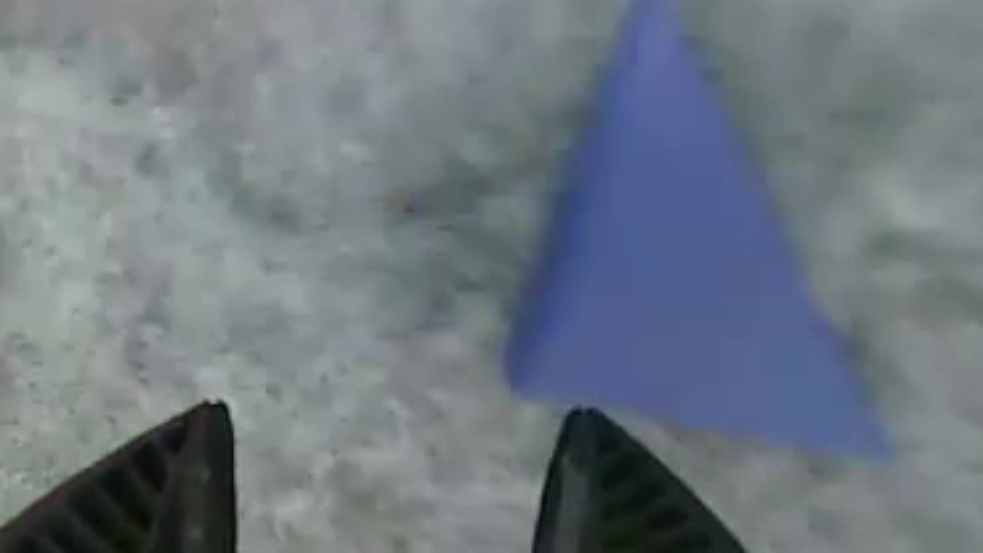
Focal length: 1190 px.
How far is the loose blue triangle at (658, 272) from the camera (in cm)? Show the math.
Actual span ≈ 3.6 cm
Edge pixels: (505, 347), (780, 214)
Apparent span = √((780 − 505)² + (347 − 214)²) = 305 px
Depth = focal length × actual span ÷ apparent span = 1190 × 3.6 ÷ 305 = 14.0 cm
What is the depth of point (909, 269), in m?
0.144
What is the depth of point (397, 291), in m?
0.149
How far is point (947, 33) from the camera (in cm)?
13.2
